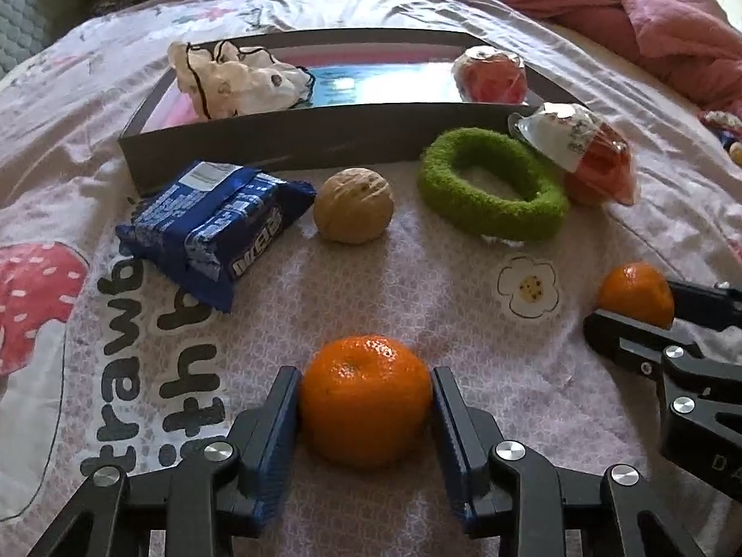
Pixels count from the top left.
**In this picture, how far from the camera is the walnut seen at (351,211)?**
15.0 cm.

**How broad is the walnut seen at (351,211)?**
3.2 cm.

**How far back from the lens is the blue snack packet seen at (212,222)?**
13.3 cm.

